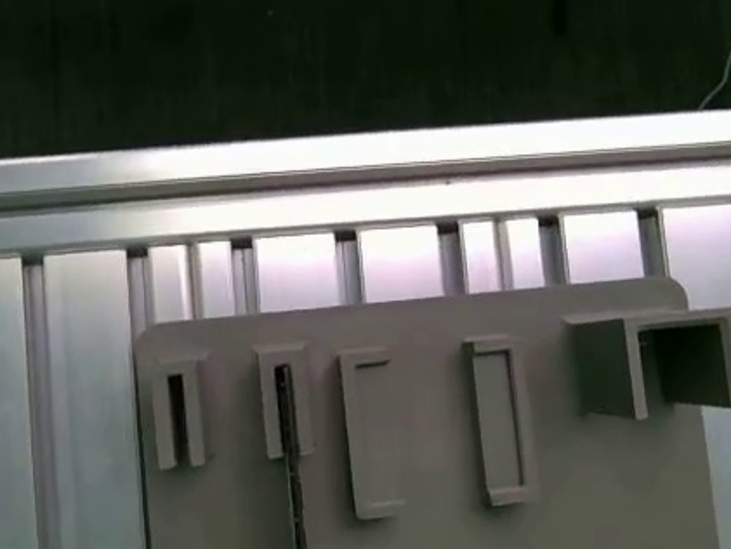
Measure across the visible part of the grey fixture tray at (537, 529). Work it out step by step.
True size ≈ 20.7 cm
Opposite edges: (152, 544), (710, 495)
Size in the image = sqrt((710 - 152)^2 + (544 - 495)^2) = 560 px
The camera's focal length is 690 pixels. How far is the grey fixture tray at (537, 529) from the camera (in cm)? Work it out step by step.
Distance from the camera = focal length * true size / size in the image = 690 * 20.7 / 560 = 25.5 cm
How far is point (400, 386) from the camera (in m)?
0.25
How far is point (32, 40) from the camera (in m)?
1.06
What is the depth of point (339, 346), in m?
0.25
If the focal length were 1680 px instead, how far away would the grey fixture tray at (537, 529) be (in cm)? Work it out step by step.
Distance from the camera = focal length * true size / size in the image = 1680 * 20.7 / 560 = 62.1 cm
